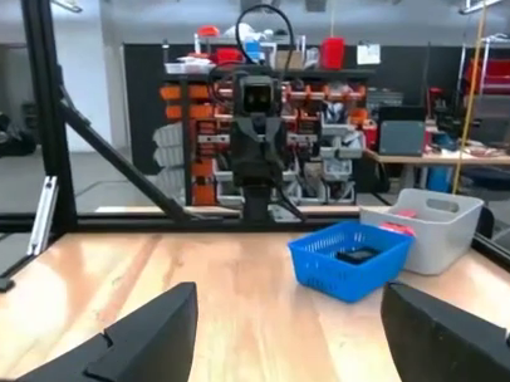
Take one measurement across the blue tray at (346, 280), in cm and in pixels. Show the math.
Physical size ~ 15.7 cm
Opposite edges: (289, 244), (398, 274)
Apparent size = sqrt((398 - 289)**2 + (274 - 244)**2) = 113 px
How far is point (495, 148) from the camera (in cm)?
256.8
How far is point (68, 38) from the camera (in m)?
4.775
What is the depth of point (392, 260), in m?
0.534
